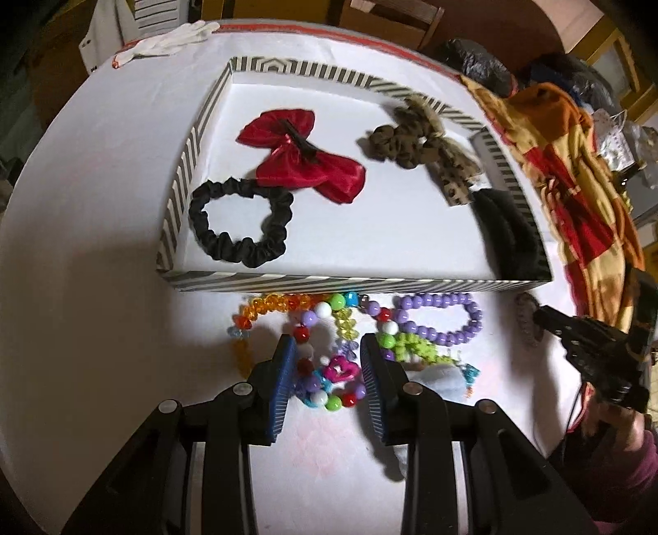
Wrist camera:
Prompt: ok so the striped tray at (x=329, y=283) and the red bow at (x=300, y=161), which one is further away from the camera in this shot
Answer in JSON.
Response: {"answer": "red bow"}

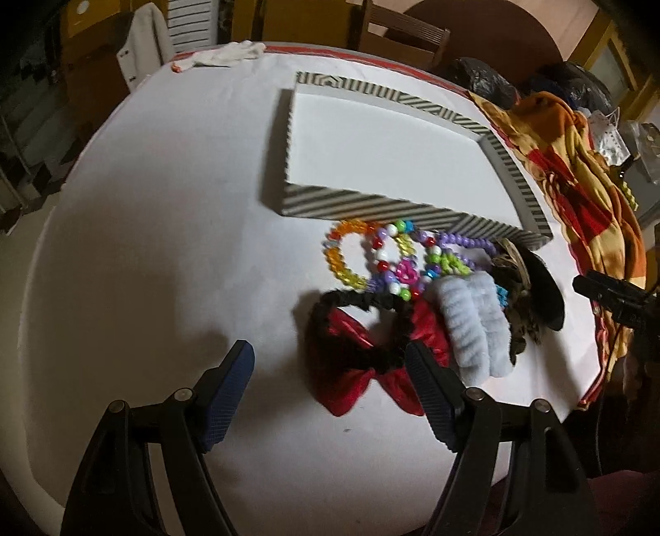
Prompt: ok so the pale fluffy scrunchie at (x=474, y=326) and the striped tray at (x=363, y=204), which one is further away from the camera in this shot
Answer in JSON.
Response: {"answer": "striped tray"}

